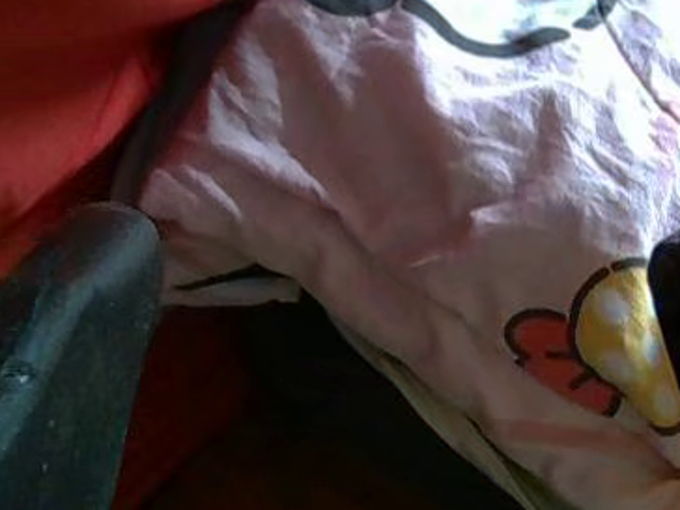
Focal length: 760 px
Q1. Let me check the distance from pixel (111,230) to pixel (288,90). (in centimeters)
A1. Straight line: 27.5 cm.

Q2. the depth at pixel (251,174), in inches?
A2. That's 14.1 in.

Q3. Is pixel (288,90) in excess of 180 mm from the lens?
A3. yes

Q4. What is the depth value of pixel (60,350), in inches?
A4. Somewhere near 2.7 in.

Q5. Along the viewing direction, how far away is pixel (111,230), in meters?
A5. It's 0.091 m away.

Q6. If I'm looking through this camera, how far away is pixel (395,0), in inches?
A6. That's 13.7 in.

